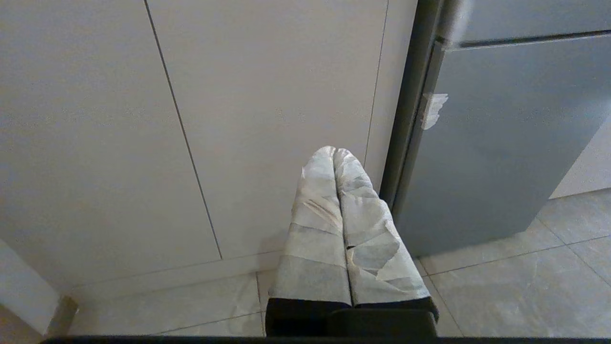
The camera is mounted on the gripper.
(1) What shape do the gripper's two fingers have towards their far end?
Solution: They taper to a narrow, rounded tip.
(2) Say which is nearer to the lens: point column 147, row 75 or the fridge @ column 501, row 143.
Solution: Point column 147, row 75 is closest.
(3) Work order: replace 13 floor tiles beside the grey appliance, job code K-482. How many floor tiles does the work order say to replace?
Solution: 13 tiles
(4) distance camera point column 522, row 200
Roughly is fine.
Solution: Roughly 106 centimeters from the viewpoint.
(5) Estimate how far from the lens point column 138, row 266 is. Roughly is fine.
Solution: Estimated at 95 centimeters.
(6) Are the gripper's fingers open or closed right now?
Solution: Closed together
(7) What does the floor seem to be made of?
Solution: It seems to be made of pale, glossy tiles, perhaps ceramic or stone.
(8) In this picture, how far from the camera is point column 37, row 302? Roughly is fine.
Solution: Close to 85 centimeters.
